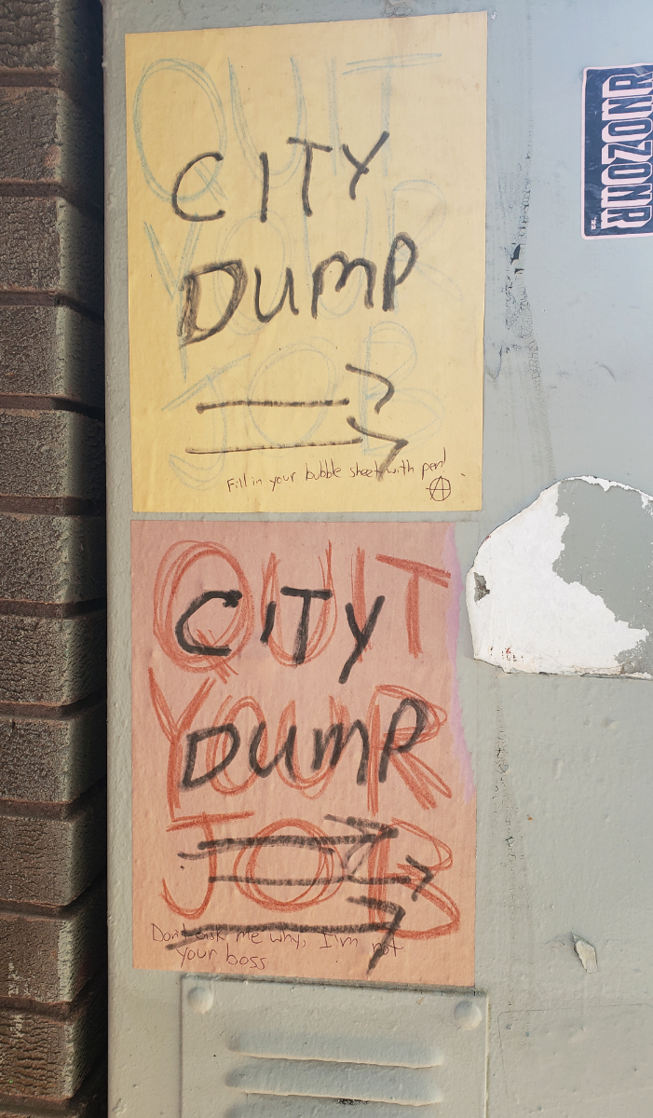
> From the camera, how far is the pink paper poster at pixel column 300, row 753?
about 46.3cm
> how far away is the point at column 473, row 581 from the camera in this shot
about 45.2cm
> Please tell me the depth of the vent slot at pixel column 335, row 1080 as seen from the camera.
about 45.4cm
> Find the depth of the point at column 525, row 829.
about 45.4cm
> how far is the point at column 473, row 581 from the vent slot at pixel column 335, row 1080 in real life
about 31.1cm
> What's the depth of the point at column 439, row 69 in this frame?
about 43.9cm
